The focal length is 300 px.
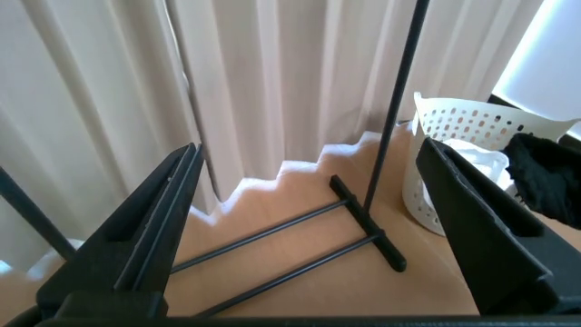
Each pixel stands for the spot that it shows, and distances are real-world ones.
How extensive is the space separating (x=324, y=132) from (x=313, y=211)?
0.298 metres

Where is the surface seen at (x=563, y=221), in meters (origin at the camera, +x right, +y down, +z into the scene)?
(0.638, 0.138, 0.685)

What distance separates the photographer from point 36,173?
72.5 centimetres

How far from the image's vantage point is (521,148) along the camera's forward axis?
2.469 ft

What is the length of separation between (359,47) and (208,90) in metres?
0.507

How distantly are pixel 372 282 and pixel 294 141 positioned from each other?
541mm

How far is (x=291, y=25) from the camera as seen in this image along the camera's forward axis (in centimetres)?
81.6

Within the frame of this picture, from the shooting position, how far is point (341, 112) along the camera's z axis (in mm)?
1132

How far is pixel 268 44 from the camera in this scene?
791 mm

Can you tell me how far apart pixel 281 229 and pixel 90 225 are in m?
0.589

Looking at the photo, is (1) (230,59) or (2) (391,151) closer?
(1) (230,59)

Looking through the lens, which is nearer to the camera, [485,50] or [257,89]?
[257,89]

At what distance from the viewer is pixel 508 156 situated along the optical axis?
2.486 feet

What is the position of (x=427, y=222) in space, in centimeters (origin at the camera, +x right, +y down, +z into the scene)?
(45.7, 20.1, 97.6)

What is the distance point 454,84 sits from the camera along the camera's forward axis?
130.8 centimetres

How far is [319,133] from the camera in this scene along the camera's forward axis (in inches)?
42.77

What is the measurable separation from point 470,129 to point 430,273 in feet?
1.703

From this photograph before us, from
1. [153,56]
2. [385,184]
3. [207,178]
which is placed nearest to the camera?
[153,56]

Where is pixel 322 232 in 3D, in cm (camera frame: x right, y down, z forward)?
(11.7, 23.7, 99.6)

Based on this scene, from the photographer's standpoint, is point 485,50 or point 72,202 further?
point 485,50

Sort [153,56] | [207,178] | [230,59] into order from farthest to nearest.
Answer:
[207,178]
[230,59]
[153,56]

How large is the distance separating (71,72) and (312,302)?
807mm

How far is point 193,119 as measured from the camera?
2.587ft
